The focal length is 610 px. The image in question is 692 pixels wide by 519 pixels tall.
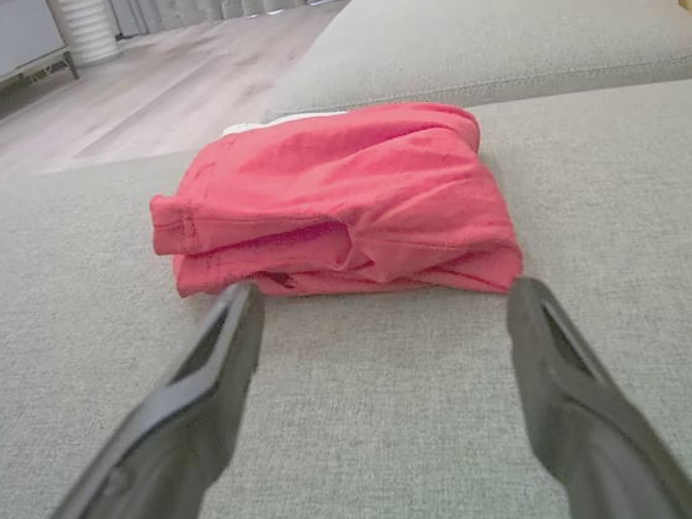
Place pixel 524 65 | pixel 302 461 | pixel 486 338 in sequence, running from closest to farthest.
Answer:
pixel 302 461, pixel 486 338, pixel 524 65

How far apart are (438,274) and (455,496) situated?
0.096 meters

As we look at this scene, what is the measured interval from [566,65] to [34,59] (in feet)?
9.559

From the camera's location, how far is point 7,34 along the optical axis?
272.4 centimetres

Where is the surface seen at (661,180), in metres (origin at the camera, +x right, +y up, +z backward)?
(0.160, 0.040, -0.298)

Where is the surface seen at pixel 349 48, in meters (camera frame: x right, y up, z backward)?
(0.004, 0.279, -0.794)

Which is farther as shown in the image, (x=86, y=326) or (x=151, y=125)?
(x=151, y=125)

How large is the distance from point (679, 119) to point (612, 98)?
65mm

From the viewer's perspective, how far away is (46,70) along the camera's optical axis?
11.028 ft

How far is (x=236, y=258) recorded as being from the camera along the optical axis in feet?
0.857

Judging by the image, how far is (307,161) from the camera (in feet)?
0.995

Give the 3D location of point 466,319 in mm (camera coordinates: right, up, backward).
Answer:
(49, -24, -242)

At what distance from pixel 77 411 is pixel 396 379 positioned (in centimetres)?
13.3

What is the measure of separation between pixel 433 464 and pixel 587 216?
15.0cm

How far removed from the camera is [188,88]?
247.5 centimetres

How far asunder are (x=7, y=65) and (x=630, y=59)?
283.1cm

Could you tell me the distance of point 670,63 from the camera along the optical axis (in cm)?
61.7

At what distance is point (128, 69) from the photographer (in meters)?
3.149

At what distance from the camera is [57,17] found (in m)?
3.060

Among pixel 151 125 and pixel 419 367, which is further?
pixel 151 125

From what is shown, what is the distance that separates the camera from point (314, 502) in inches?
7.75

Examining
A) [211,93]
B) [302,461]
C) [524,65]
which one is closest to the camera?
[302,461]

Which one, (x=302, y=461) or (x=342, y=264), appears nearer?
(x=302, y=461)
